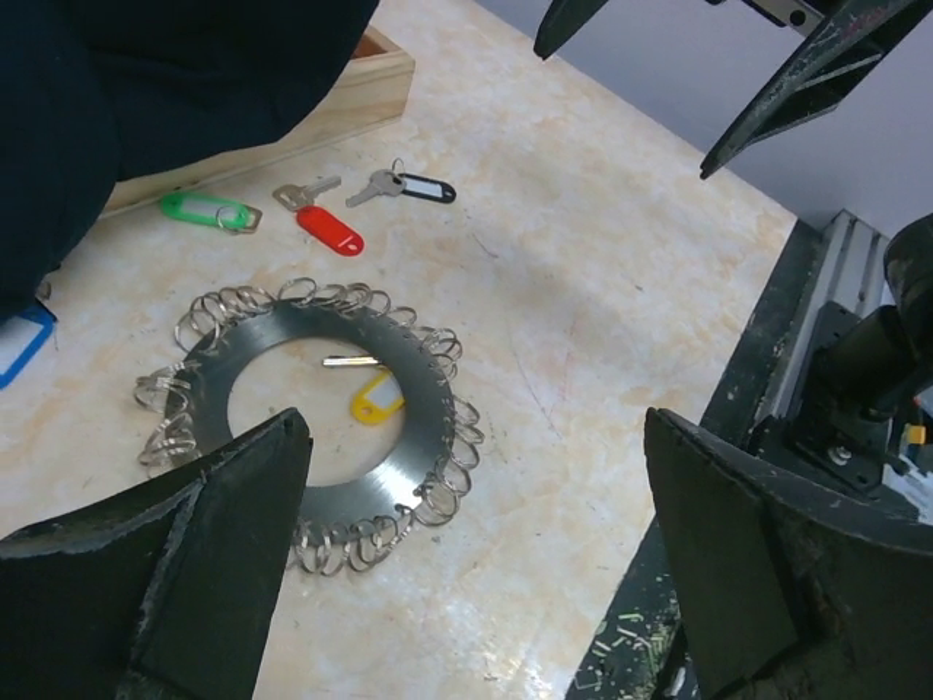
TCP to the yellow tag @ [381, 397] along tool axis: 9.4 centimetres
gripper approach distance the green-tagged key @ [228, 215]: 20.0 centimetres
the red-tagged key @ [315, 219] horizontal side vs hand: left
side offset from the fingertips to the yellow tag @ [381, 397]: left: 5.1 centimetres
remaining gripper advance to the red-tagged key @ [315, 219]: 21.7 centimetres
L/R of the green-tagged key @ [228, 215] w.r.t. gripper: left
